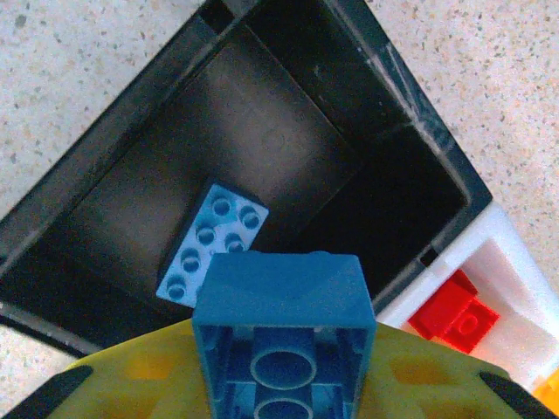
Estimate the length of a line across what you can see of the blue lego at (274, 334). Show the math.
Actual span ≈ 3.2 cm
Edges: (195, 334), (374, 334)
Span in the image = 374 - 195 = 179 px
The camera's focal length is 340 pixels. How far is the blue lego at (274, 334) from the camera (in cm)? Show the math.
Distance from the camera = focal length * actual span / span in the image = 340 * 3.2 / 179 = 6.1 cm
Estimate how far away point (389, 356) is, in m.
0.068
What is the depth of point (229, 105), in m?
0.168
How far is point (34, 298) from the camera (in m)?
0.137
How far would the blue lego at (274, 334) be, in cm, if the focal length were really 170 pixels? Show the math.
Distance from the camera = focal length * actual span / span in the image = 170 * 3.2 / 179 = 3.0 cm
